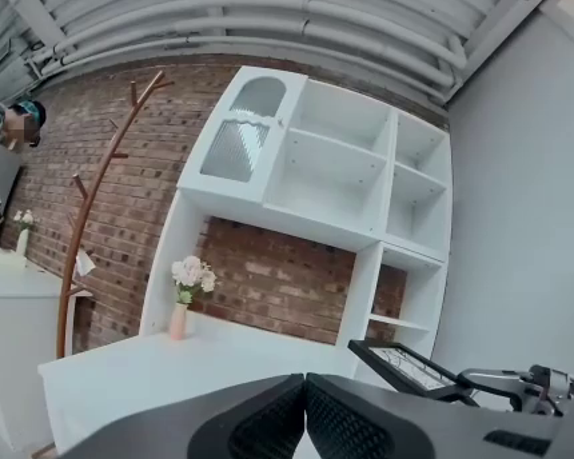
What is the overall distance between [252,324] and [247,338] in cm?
10.2

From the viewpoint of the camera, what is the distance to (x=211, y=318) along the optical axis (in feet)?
2.457

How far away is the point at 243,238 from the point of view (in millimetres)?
930

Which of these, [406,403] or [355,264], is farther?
[355,264]

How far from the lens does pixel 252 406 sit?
60 millimetres

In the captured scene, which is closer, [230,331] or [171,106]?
[230,331]

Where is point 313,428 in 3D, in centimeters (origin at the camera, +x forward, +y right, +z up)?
(7.4, 1.2, -10.3)

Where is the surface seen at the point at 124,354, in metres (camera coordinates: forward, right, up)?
(0.404, -0.450, -0.308)

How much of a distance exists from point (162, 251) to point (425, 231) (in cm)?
97.9

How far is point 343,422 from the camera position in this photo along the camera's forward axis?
0.056 m

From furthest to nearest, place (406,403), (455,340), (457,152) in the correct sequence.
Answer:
(457,152) → (455,340) → (406,403)

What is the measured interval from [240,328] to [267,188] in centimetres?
54.3

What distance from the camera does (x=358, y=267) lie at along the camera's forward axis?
75.6cm

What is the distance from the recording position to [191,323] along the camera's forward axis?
0.728m

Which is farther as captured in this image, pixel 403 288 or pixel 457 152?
pixel 457 152

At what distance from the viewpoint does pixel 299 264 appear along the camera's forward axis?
91.0cm

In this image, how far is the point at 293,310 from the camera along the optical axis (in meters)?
0.854

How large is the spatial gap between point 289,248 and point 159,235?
62.9 cm

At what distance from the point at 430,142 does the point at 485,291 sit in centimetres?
72.7

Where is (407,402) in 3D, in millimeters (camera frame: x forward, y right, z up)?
(53, 47, -66)

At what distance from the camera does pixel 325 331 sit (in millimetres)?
831

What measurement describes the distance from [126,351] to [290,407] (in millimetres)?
618

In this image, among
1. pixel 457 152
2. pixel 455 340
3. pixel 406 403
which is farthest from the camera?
pixel 457 152
